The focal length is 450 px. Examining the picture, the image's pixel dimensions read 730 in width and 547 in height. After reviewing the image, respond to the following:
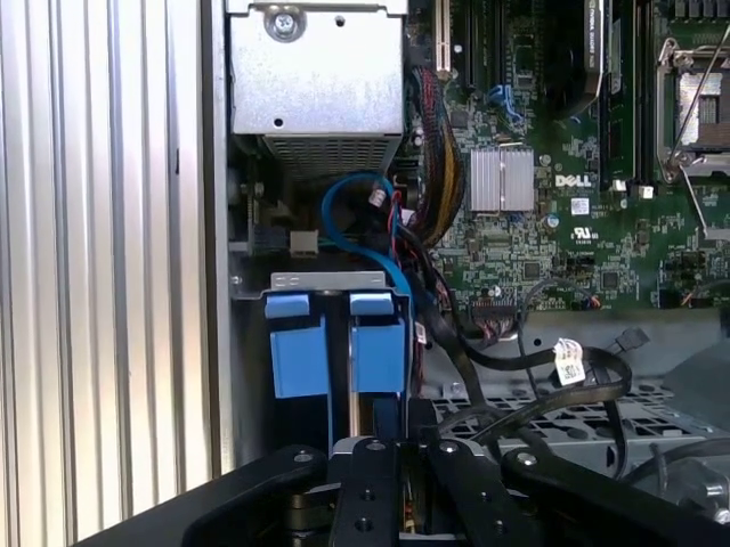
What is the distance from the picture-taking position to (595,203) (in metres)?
0.317

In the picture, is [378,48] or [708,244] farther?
[708,244]

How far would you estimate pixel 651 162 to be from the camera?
0.313 metres

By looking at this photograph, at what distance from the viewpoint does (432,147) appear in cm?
23.1

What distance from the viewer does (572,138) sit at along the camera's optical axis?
12.37 inches

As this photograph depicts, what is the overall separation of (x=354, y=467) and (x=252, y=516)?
24mm

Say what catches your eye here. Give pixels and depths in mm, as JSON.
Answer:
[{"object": "grey metal cage", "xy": [331, 280], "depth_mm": 174}]

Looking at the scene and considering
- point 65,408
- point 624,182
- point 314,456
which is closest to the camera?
point 314,456

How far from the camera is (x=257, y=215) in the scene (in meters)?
0.192

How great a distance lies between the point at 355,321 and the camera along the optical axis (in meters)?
0.177

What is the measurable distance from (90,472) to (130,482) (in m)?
0.029

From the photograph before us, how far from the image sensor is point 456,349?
0.210 meters

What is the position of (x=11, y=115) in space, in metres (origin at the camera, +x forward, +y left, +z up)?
(0.312, 0.247, 0.114)

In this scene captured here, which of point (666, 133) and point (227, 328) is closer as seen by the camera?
point (227, 328)

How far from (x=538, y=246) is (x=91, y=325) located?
32.3 centimetres

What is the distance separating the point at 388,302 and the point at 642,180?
241 millimetres

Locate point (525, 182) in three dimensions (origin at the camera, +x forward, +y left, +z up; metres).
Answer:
(0.303, -0.107, 0.065)

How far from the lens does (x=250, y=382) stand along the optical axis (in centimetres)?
20.0
